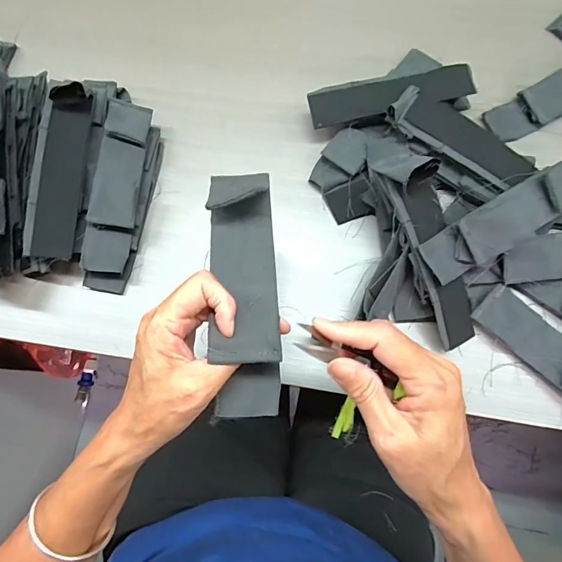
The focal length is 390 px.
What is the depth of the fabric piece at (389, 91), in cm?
43.6
